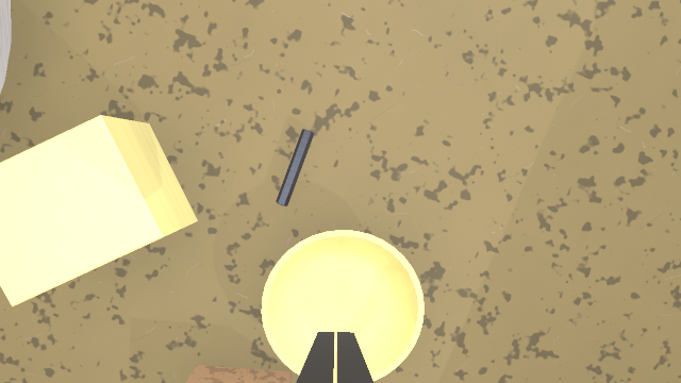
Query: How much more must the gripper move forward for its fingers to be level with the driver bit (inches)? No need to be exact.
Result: Looking down the gripper's axis, the fingertips are behind the driver bit by 2 inches.
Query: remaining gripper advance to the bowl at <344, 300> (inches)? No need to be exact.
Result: The axial distance from the jaws to the bowl at <344, 300> is 2 inches.
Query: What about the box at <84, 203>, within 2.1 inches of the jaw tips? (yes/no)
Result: No.
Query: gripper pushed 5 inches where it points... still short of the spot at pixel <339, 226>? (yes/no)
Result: No.
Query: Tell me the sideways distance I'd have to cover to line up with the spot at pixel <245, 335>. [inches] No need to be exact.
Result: The left/right gap between the gripper fingers and the spot at pixel <245, 335> measures 2 inches left.
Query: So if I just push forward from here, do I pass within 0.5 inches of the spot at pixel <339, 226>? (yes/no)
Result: No.
